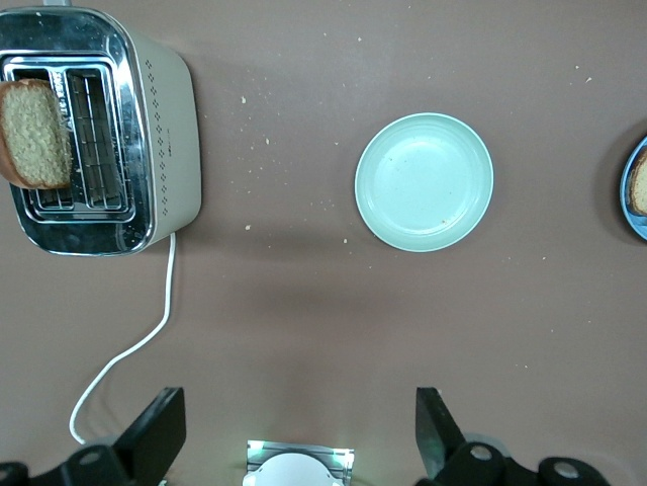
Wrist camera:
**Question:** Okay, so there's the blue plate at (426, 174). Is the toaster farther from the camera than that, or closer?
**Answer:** closer

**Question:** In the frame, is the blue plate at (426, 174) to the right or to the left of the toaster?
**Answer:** right

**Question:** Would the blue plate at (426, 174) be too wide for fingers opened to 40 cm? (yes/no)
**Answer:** no

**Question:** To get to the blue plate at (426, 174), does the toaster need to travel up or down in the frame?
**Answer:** down

